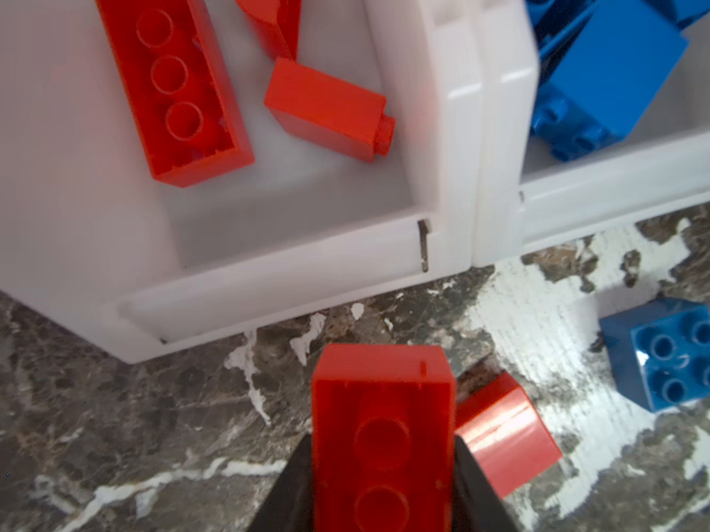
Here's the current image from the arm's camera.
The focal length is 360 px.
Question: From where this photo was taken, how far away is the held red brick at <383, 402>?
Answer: Roughly 7.8 centimetres

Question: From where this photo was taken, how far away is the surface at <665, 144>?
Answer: Roughly 10.2 centimetres

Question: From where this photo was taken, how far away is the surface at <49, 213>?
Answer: Roughly 10.0 centimetres

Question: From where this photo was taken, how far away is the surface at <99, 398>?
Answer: Roughly 16.4 centimetres

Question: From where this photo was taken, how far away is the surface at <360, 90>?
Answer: Roughly 11.6 centimetres

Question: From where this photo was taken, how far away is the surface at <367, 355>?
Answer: Roughly 8.6 centimetres

